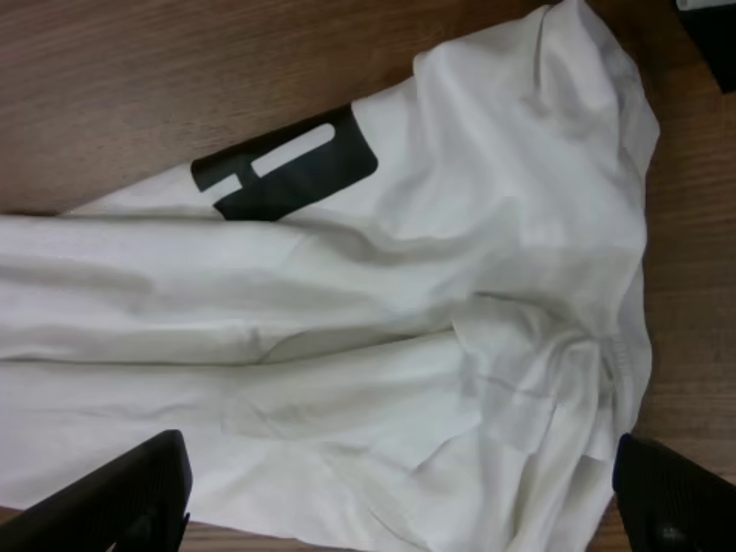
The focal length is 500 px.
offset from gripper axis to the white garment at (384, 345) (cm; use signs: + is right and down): [-1.3, 4.9]
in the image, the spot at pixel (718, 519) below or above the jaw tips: below
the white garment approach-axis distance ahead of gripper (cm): 11.6
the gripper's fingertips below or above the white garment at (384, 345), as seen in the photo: below
